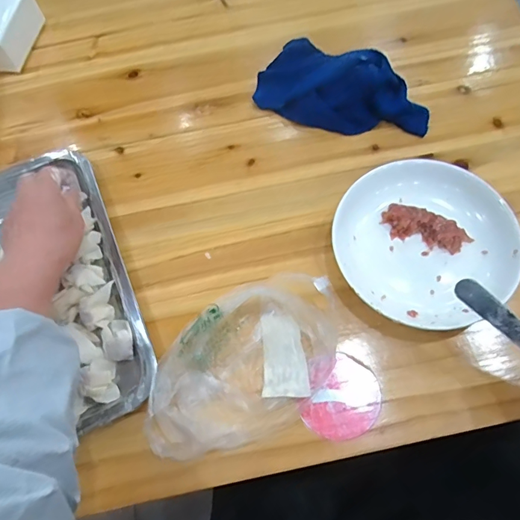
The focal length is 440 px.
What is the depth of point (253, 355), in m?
0.364
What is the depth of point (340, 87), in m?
0.487
